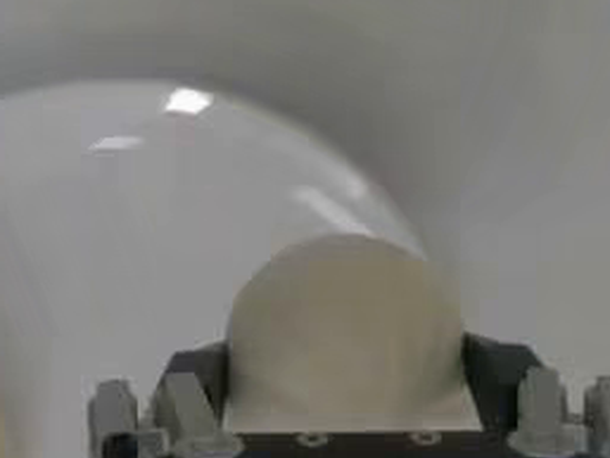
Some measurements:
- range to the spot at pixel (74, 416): 34.9cm
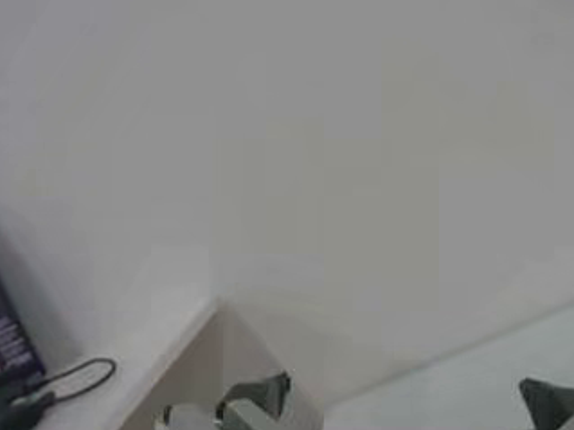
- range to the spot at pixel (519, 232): 68.9cm
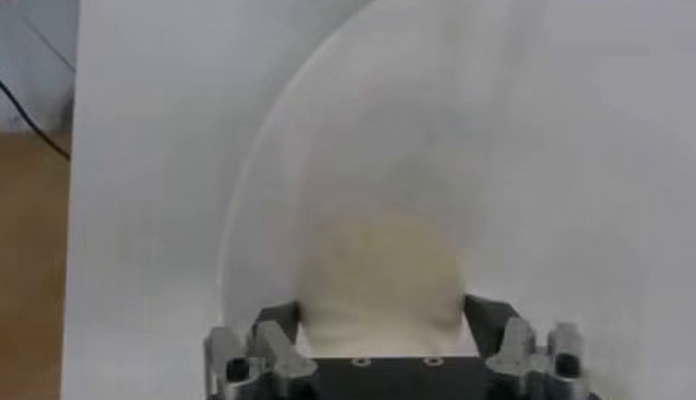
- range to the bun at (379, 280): 24.2cm
